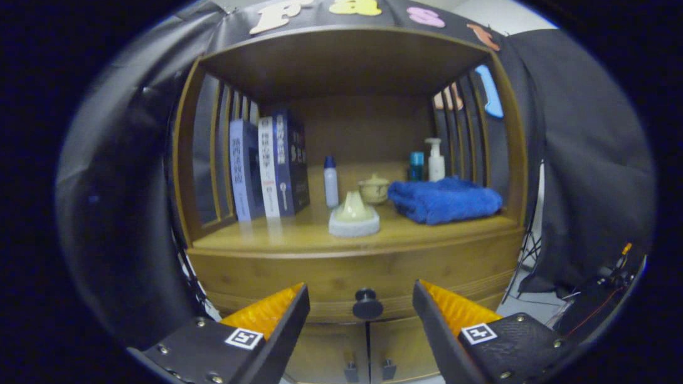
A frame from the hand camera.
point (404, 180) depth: 64.8cm
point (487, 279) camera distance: 24.6cm
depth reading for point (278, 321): 8.7cm
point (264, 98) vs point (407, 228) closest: Point (407, 228)
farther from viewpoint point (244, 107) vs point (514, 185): Point (244, 107)
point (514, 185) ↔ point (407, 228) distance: 21.1cm
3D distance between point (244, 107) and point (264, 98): 8.0cm
